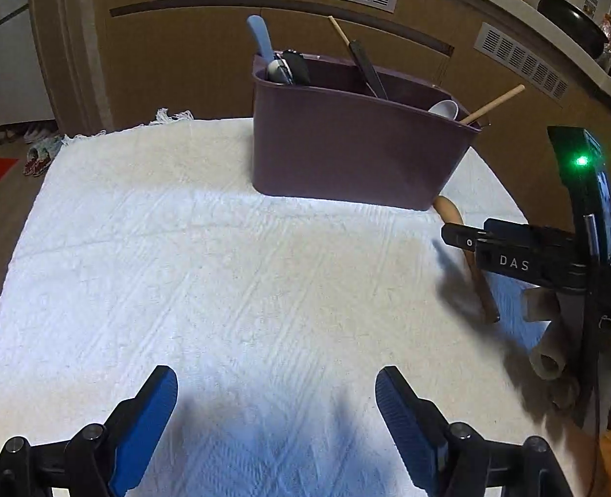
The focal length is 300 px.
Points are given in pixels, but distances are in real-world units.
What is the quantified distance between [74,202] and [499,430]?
1.359ft

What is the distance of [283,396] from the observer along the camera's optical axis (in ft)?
0.528

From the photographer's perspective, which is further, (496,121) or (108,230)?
(496,121)

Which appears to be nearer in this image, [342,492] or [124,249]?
[342,492]

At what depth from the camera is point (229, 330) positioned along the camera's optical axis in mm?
180

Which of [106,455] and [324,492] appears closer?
[106,455]

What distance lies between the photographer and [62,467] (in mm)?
44

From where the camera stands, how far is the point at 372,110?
0.196 m

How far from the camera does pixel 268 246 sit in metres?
0.225

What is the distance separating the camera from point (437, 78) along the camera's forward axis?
1.942 feet

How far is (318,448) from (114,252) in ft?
0.651

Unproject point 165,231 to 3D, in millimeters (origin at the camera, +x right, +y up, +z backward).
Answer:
(-108, 15, -216)

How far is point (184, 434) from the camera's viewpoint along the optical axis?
135 mm

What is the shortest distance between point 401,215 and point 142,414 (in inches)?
10.30

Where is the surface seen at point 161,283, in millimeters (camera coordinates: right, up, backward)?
(-99, -22, -190)

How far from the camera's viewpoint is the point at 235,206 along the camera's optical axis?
24.4 centimetres

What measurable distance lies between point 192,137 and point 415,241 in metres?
0.249

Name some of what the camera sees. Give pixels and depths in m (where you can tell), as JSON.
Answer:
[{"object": "purple caddy", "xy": [352, 152], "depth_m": 0.227}, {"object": "wooden spoon", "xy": [470, 259]}]
